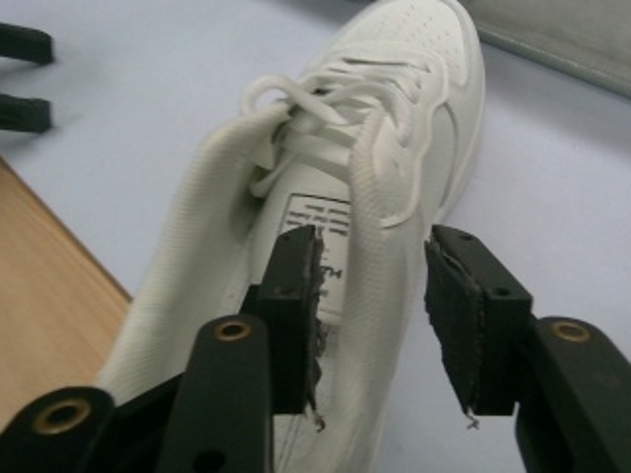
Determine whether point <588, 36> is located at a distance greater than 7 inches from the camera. Yes.
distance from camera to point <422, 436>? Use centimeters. 17.1 centimeters.
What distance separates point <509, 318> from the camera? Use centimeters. 7.2 centimeters.
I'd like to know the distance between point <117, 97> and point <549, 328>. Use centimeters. 32.8 centimeters.
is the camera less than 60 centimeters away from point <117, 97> Yes.
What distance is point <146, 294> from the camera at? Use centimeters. 13.5 centimeters.
